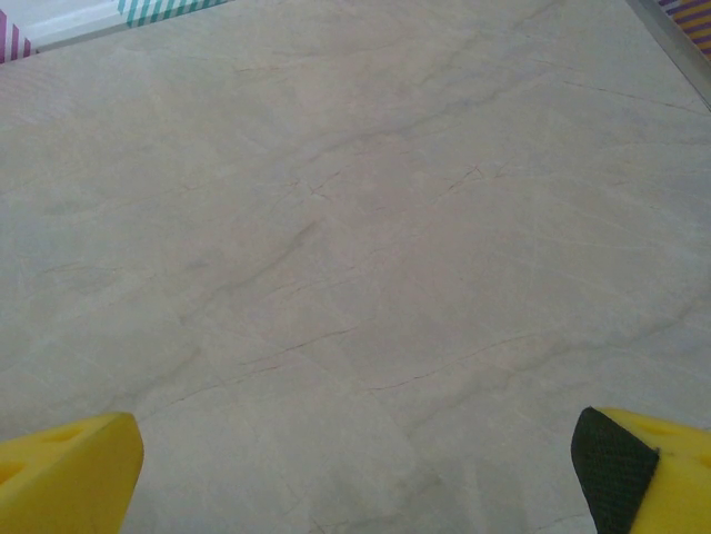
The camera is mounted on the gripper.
Q: From the point at column 128, row 277, how far is the point at column 323, row 27? I need it in millimeters. Roughly is fine.
A: roughly 237 mm
Q: Under 140 mm from the camera, the point at column 128, row 277? Answer yes or no.
A: no
Q: How far do you reckon the point at column 551, row 392 is from the point at column 50, row 132? I need it in millimeters. Roughly is fine.
A: roughly 389 mm
Q: What depth would a depth sensor at the camera report for the point at column 701, row 265? I need it in millimeters. Roughly is fine.
A: roughly 213 mm
Q: Find the distance between the point at column 323, row 27 and the camera. I need it in millimeters. Roughly is fine.
A: roughly 338 mm
Q: I want to know how far the point at column 263, row 28 is from the camera. I need it in millimeters. Roughly is fine.
A: roughly 350 mm
